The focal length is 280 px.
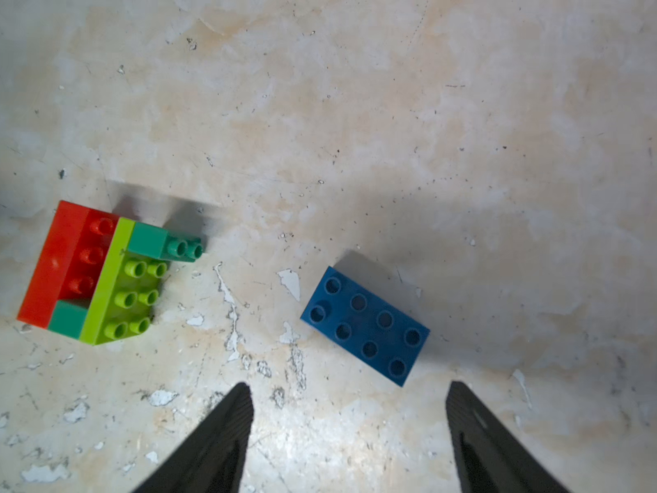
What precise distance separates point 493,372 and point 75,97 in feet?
1.08

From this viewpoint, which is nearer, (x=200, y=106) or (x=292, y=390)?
(x=292, y=390)

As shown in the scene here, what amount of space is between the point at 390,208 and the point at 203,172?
0.13m

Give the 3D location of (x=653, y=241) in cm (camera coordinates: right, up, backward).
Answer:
(18.9, 0.3, -15.0)

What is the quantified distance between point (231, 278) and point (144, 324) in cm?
5.8

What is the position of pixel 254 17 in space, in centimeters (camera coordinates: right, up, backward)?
(-5.2, 15.3, -19.7)

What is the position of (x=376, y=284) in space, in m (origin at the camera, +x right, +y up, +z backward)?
(0.030, -0.021, -0.167)

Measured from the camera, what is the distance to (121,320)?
15.9 centimetres

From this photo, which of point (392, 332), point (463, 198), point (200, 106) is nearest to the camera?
point (392, 332)

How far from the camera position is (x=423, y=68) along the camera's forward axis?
6.99 inches

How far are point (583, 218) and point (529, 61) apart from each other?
10.0cm

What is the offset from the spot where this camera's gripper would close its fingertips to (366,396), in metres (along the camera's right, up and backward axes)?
(0.017, -0.032, -0.065)

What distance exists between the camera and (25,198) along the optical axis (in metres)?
0.20

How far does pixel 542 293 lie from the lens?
0.15 metres

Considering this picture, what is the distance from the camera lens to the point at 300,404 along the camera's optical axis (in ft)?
0.54

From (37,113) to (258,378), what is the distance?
23.9 centimetres

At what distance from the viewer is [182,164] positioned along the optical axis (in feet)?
0.62

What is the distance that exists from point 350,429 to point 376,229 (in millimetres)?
109

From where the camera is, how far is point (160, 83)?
20.0cm

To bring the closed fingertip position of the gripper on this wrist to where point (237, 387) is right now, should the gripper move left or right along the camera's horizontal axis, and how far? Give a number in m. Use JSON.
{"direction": "left", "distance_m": 0.034}

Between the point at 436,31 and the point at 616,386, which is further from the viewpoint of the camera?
the point at 436,31

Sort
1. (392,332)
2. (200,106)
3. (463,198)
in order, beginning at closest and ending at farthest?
(392,332) < (463,198) < (200,106)

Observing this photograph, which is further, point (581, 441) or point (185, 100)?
point (185, 100)

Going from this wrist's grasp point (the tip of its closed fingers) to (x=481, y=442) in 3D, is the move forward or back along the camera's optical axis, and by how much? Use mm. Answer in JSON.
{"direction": "back", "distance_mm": 26}

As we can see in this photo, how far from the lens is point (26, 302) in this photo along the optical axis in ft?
0.51

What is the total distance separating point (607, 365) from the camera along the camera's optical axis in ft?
0.48

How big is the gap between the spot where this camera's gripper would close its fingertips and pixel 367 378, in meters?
0.07
